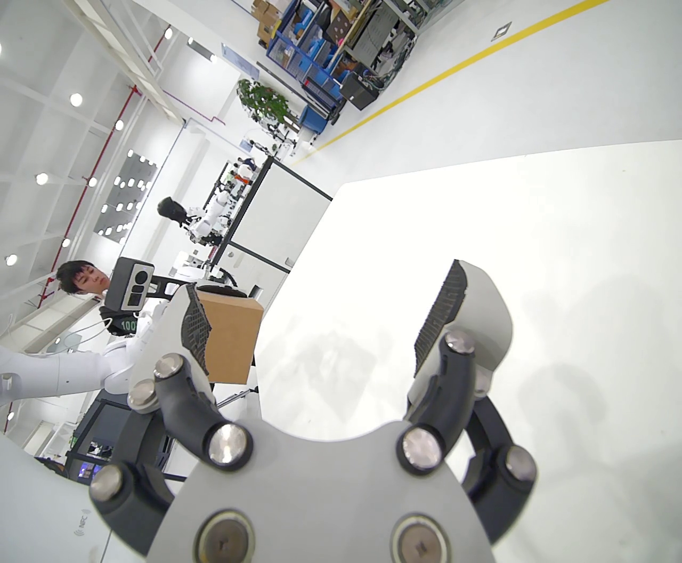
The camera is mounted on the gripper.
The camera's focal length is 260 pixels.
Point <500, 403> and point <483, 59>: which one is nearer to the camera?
Point <500, 403>

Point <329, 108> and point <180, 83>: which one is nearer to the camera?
Point <329, 108>

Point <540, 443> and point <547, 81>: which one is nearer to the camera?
Point <540, 443>

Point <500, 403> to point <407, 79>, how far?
10.5 ft

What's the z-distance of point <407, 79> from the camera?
8.3 ft

